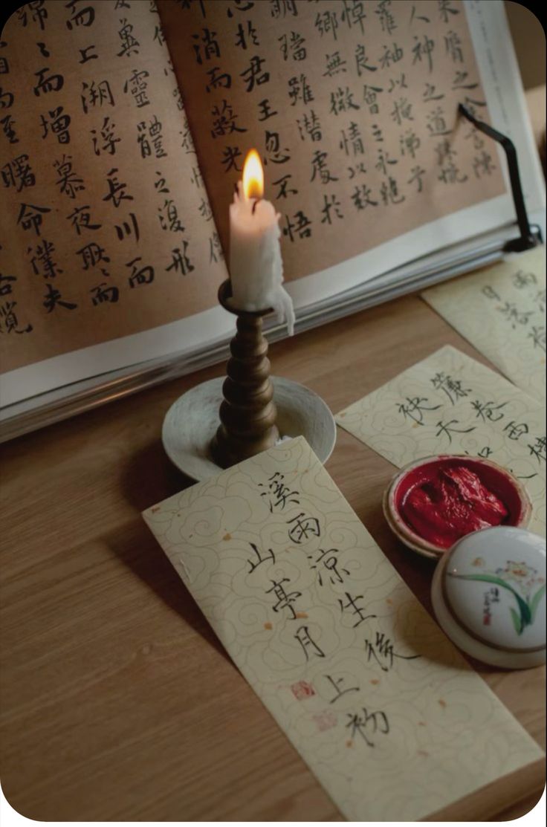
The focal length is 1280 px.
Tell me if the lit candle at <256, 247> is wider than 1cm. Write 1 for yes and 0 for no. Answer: 1
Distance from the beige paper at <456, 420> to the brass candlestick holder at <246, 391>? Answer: 12.0cm
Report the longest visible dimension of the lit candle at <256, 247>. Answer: 8.2cm
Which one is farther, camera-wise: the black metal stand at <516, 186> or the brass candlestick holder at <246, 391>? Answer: the black metal stand
